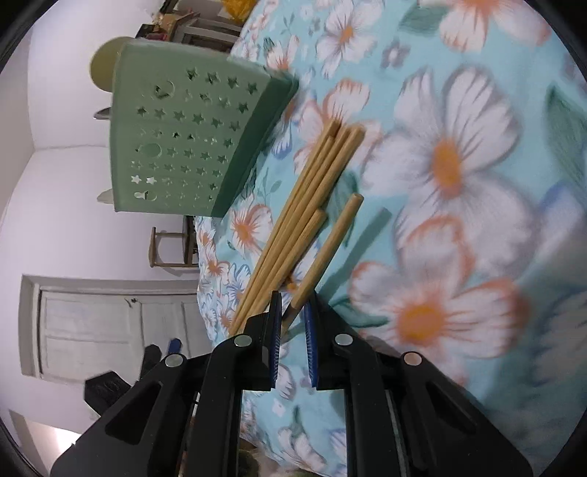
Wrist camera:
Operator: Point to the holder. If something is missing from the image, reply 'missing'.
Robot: column 183, row 139
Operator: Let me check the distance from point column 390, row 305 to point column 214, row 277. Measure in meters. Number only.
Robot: 0.24
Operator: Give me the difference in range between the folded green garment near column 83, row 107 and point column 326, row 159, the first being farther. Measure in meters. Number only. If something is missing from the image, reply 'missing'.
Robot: missing
